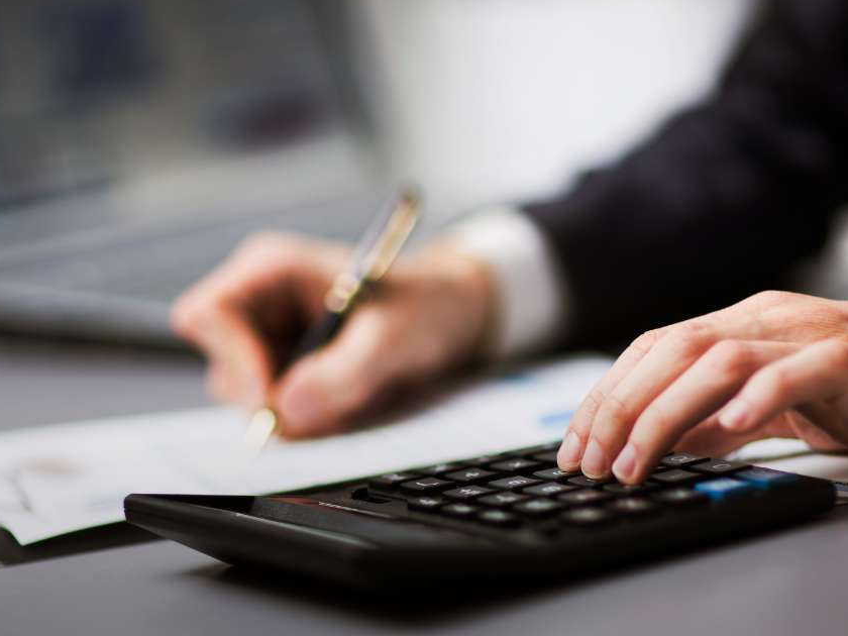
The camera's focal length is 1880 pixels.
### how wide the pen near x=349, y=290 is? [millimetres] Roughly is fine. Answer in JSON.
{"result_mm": 13}

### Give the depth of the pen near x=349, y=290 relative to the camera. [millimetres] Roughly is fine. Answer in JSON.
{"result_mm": 773}

